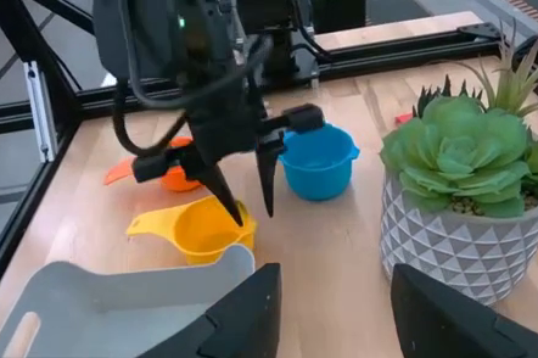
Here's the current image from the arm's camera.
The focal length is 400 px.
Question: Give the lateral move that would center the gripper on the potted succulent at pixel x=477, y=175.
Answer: 4 in to the right

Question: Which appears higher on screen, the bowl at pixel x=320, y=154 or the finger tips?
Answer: the bowl at pixel x=320, y=154

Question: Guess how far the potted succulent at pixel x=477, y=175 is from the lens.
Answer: 10 in

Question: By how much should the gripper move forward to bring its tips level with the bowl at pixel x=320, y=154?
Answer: 15 in

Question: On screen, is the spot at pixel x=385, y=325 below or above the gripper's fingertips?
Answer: below

